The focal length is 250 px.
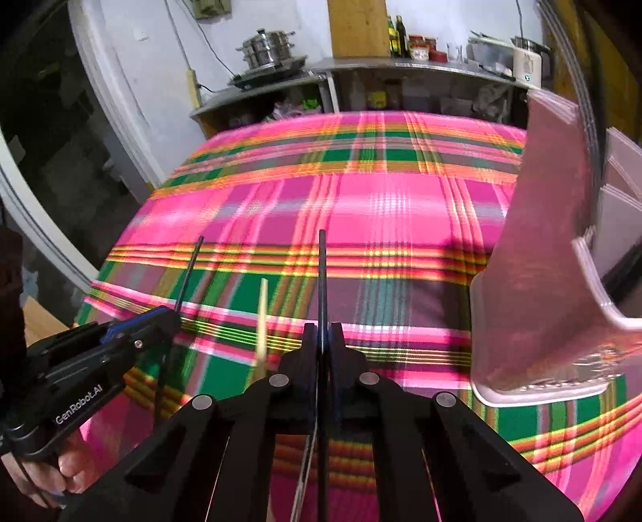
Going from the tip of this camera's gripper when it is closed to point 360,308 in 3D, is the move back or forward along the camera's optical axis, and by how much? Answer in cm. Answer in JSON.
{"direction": "forward", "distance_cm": 3.7}

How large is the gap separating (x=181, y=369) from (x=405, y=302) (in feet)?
0.582

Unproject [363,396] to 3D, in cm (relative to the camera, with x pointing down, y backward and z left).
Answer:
(4.2, -7.4, -1.5)

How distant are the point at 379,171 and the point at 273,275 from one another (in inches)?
6.46

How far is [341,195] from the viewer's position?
0.240m

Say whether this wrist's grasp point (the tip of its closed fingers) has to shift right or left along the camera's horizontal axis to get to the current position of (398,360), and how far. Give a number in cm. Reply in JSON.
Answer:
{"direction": "right", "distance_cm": 4.7}

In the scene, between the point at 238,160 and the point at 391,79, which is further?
the point at 391,79

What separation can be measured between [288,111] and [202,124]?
50.0 centimetres

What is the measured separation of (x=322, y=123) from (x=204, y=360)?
15.89 inches

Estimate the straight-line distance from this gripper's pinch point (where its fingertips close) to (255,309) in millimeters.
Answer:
74

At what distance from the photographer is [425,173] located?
238 mm

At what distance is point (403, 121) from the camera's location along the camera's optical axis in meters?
0.342

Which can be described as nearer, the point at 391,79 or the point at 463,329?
the point at 463,329

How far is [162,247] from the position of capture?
258mm

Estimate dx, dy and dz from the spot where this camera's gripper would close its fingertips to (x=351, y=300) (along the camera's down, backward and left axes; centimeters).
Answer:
(-1.5, -4.1, -2.1)

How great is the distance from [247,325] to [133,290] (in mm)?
172

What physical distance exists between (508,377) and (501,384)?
0.037ft

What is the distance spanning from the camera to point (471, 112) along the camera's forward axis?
95.6 cm

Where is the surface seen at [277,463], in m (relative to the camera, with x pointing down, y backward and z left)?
(0.117, -0.114, 0.025)

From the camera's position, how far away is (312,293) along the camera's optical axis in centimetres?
18.1

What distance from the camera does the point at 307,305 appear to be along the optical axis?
176 millimetres

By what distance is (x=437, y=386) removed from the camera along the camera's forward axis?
123 millimetres

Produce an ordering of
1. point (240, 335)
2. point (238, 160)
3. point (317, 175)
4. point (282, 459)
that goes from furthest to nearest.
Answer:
point (238, 160) → point (317, 175) → point (240, 335) → point (282, 459)

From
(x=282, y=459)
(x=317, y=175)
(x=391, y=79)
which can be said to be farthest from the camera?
(x=391, y=79)

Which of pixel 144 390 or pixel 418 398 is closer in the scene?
pixel 418 398

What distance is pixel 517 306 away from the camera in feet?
0.285

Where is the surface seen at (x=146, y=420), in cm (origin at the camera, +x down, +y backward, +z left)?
(12.5, -13.8, 14.4)
